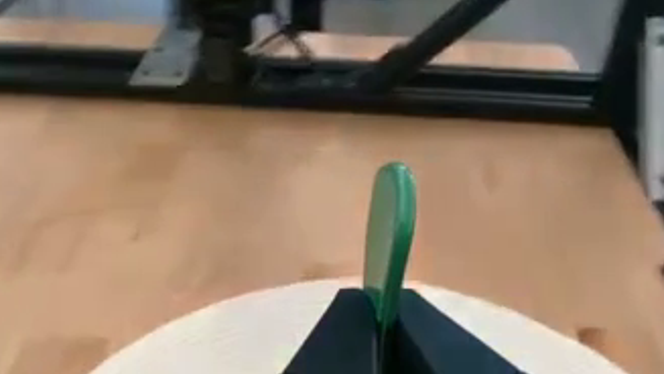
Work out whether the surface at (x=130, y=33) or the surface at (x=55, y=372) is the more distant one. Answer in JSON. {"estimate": "surface at (x=130, y=33)"}
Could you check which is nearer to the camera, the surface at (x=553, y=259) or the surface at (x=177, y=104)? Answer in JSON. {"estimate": "surface at (x=553, y=259)"}
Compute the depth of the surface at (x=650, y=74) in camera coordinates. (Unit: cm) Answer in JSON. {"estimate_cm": 54.8}
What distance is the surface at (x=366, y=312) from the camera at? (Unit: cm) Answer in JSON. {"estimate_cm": 9.6}
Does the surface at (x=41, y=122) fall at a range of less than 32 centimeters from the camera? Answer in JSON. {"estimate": false}
